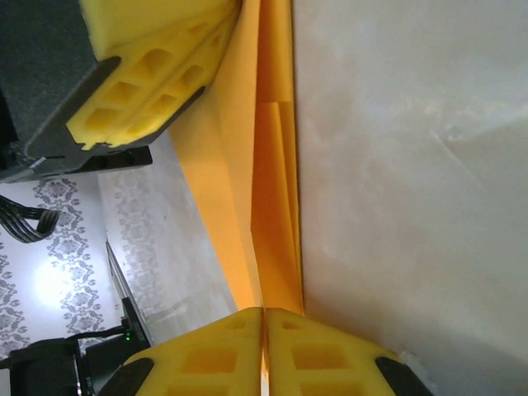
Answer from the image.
* **TCP to the creased paper plane at pixel (271,206) along tool axis (cm):** 1.6
* **the creased paper plane at pixel (271,206) in-plane end effector correction (cm):** right: 0.2, up: 3.0
